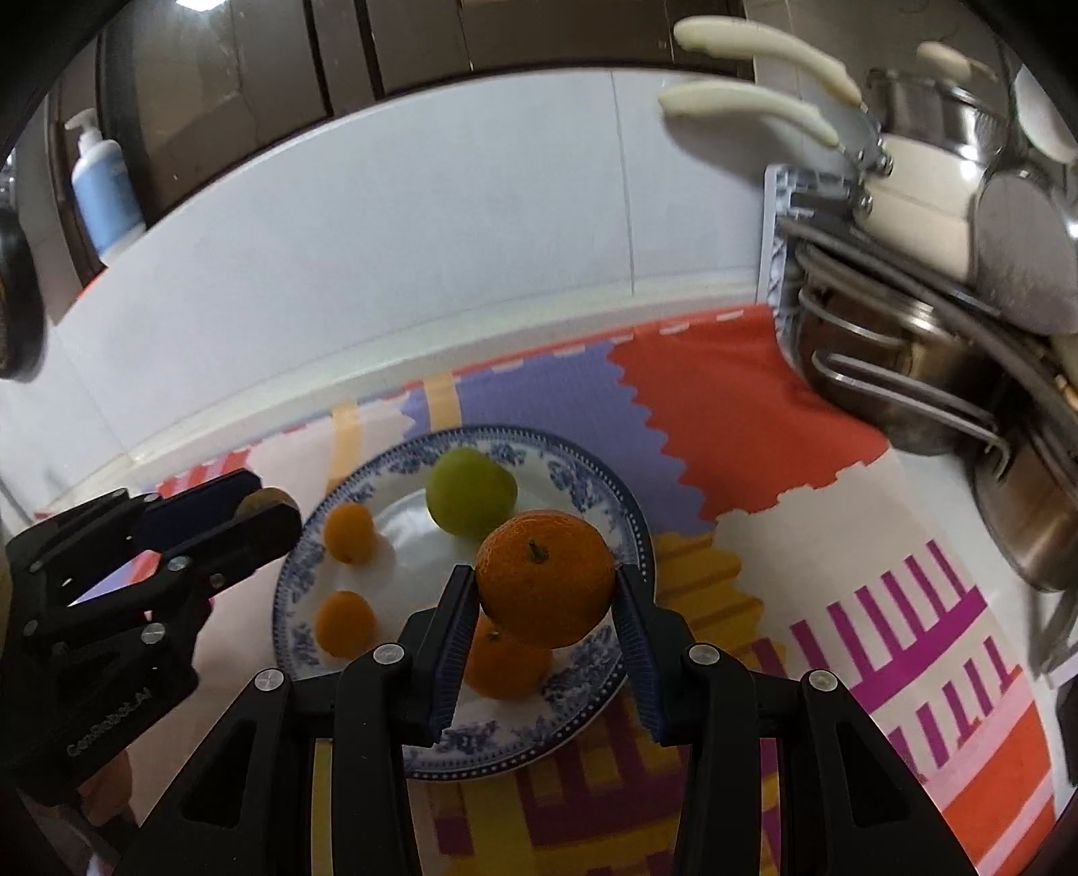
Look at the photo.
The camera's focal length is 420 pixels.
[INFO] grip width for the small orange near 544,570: 3.7 cm
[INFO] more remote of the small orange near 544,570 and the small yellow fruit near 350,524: The small yellow fruit
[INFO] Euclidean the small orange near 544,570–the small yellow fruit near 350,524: 16.5 cm
